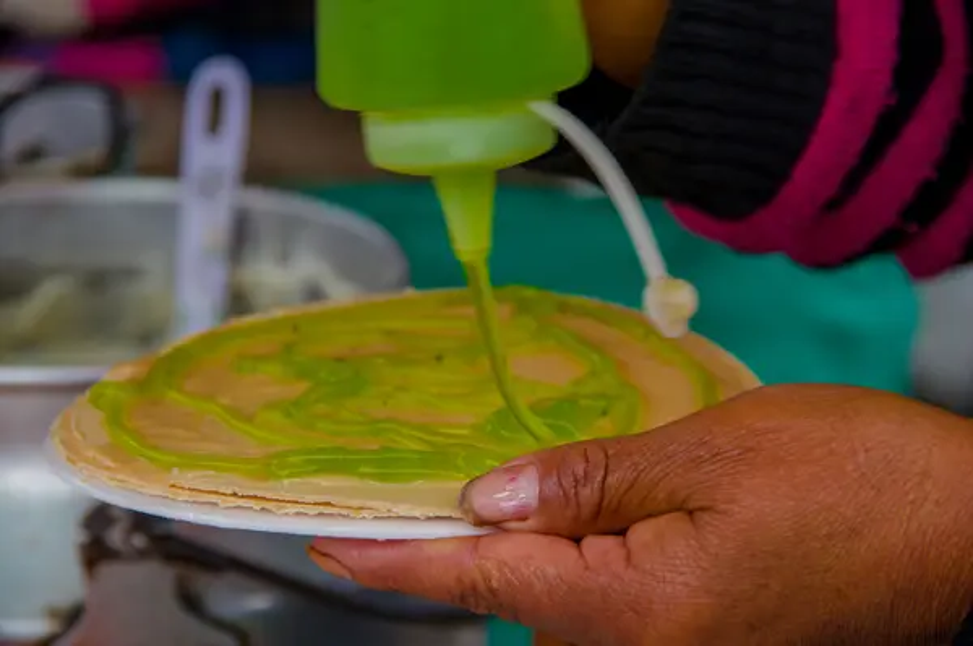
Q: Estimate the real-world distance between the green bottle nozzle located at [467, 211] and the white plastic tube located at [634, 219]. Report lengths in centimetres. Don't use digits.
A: four centimetres
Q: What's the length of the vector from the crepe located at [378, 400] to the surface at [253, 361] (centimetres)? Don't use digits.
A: four centimetres
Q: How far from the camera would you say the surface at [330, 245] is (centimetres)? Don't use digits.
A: sixty-eight centimetres
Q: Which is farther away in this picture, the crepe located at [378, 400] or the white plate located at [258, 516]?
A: the crepe
